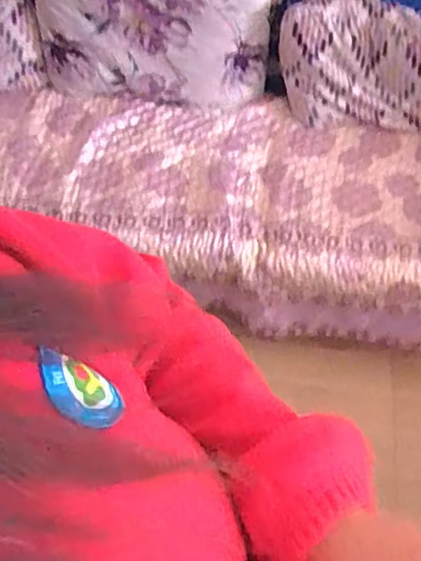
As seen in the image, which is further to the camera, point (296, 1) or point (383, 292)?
point (296, 1)

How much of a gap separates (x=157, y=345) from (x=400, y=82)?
1.337 m

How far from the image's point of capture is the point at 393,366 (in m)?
1.686

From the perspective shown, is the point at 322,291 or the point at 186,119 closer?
the point at 322,291

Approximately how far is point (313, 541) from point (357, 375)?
140.6cm

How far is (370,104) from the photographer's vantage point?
1.515 metres

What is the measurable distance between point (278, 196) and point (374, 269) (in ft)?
1.005

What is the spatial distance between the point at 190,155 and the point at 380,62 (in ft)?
1.833

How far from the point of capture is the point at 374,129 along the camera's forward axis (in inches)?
60.75

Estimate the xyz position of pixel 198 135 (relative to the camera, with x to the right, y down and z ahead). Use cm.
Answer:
(-3.1, -39.0, 153.0)

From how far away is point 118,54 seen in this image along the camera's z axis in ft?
4.748

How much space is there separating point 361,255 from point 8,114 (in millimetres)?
941

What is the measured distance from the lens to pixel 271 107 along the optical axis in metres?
1.576

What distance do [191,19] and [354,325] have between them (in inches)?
34.29

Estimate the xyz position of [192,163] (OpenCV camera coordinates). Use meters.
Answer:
(-0.047, -0.302, 1.479)

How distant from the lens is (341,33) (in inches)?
56.49

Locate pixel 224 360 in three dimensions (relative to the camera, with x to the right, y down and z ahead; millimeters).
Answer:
(10, 54, 398)

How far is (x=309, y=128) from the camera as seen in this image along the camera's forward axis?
1.561m

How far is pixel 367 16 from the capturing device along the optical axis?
4.647 feet

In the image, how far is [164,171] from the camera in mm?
1478

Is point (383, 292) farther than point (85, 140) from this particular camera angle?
No
